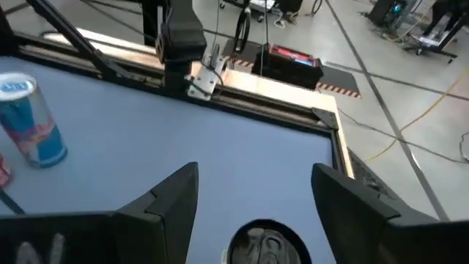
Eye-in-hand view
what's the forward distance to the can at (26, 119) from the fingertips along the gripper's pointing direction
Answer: 18.6 cm.
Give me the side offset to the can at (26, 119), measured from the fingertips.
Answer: Left by 27.5 cm.
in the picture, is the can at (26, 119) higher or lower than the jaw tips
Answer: Higher.
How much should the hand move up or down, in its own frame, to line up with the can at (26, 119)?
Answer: Down by 3.2 cm.
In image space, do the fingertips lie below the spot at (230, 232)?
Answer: No.
